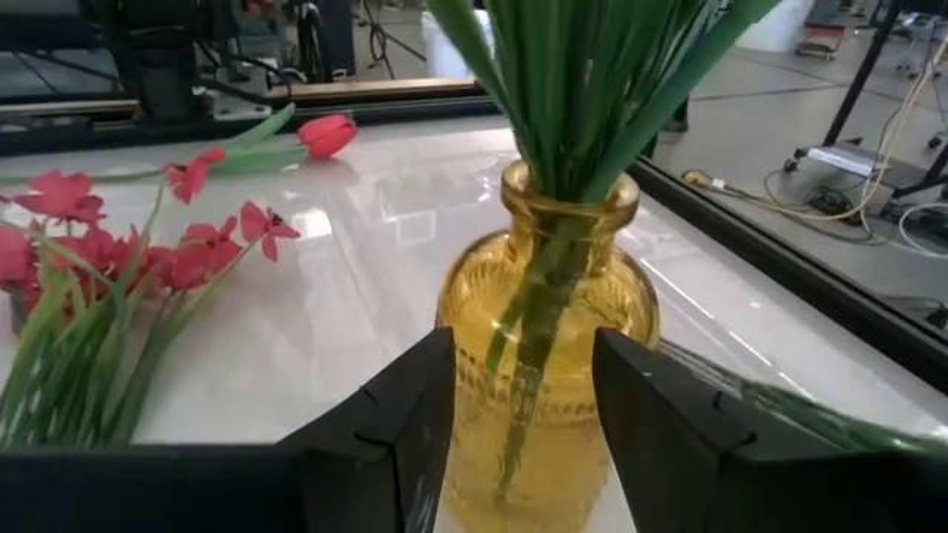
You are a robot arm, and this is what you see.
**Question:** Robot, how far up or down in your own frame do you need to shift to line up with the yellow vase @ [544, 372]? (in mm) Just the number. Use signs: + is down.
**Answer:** 9

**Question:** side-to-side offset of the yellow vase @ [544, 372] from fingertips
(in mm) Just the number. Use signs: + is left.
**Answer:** -5

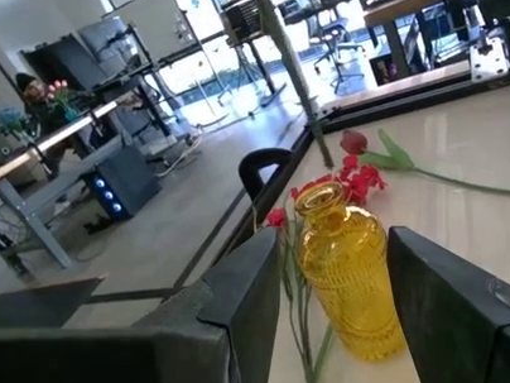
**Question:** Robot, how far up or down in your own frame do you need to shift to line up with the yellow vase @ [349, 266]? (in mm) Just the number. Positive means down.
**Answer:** 89

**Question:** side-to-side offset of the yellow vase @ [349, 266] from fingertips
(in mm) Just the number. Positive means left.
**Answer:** -24

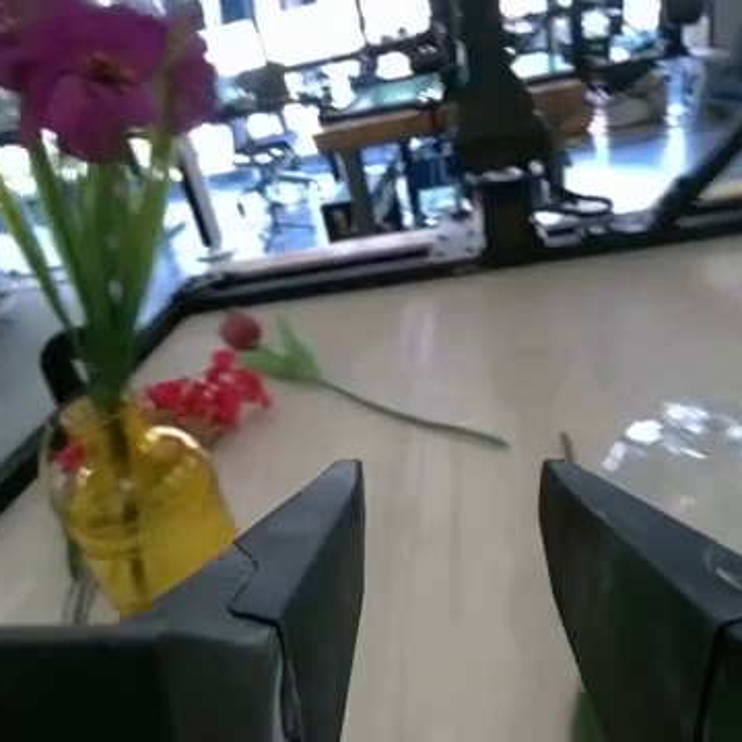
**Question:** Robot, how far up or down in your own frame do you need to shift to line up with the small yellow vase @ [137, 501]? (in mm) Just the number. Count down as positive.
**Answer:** 84

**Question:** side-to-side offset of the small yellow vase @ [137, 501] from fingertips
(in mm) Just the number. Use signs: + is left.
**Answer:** 113

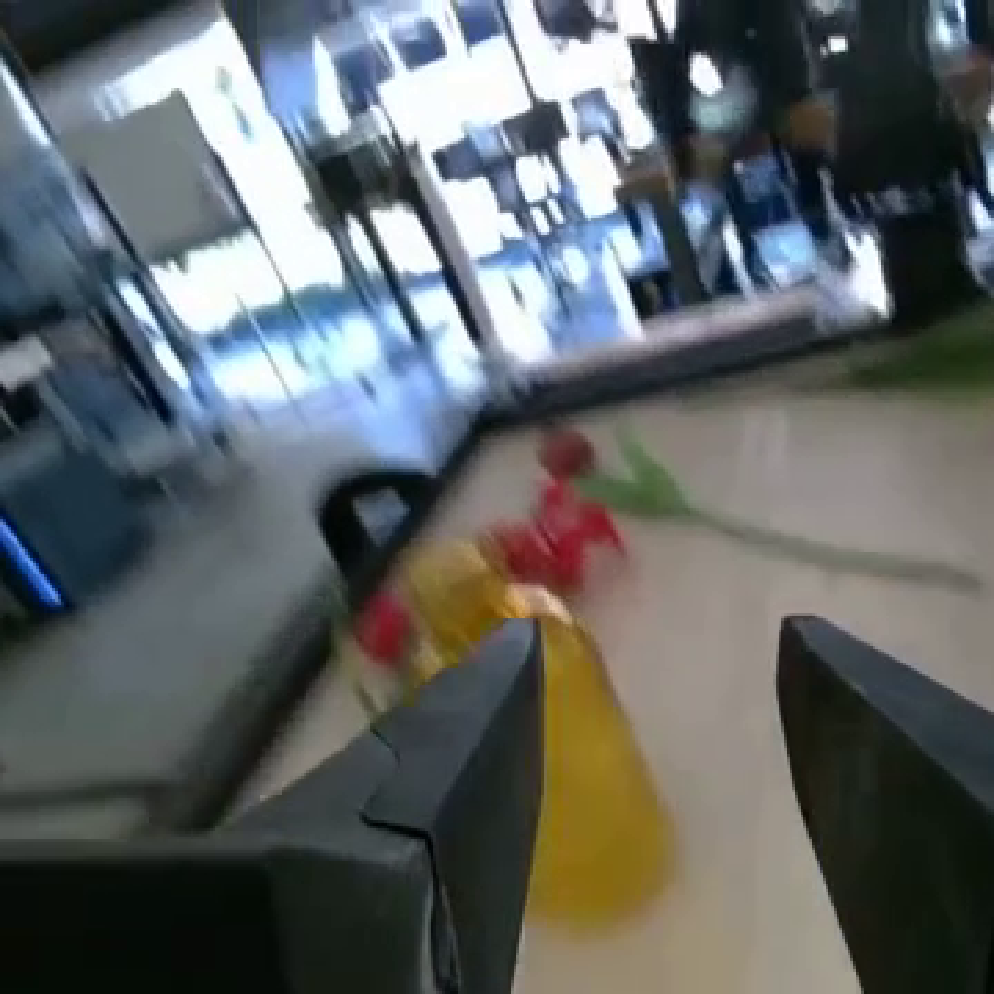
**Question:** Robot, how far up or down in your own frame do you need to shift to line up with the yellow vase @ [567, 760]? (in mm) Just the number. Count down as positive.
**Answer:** 112

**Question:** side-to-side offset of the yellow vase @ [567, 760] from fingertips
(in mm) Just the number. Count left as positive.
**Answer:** 14

